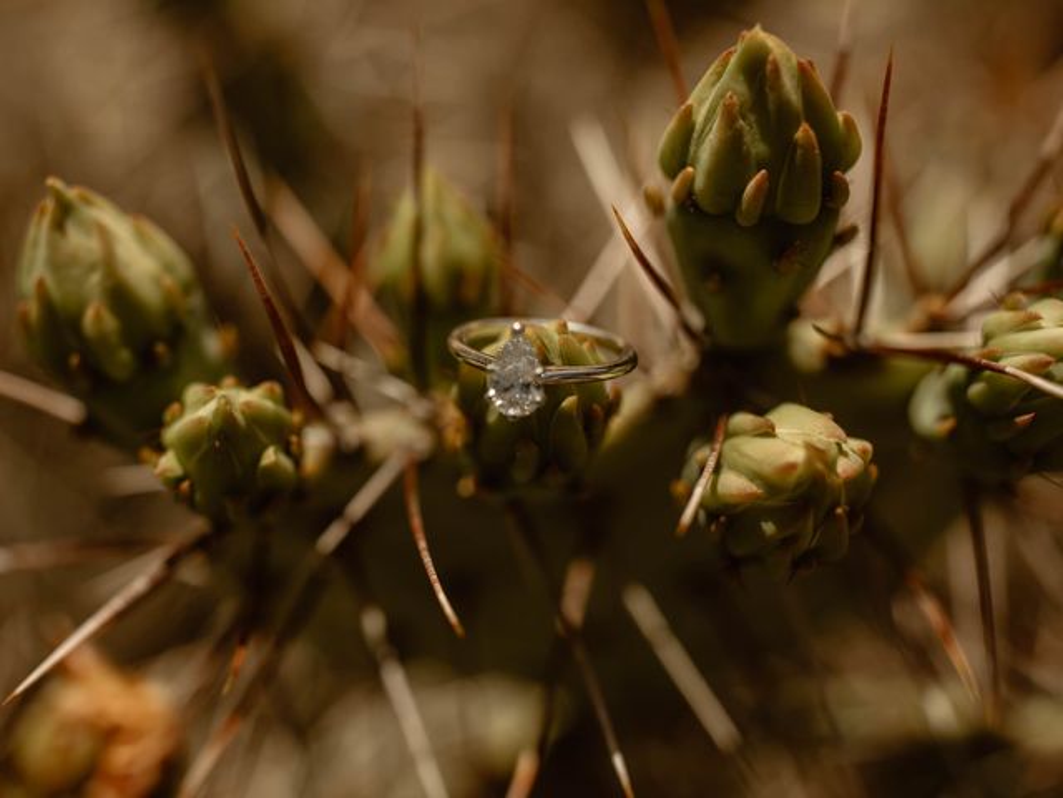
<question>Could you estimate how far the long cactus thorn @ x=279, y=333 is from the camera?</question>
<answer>171 mm</answer>
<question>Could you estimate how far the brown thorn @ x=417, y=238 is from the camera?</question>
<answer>185 mm</answer>
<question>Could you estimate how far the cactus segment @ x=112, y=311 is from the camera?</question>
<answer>174 mm</answer>
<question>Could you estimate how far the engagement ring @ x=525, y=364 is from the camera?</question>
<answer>155 mm</answer>
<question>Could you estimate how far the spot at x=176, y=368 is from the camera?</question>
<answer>181 mm</answer>
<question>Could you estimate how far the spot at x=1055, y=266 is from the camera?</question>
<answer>176 mm</answer>
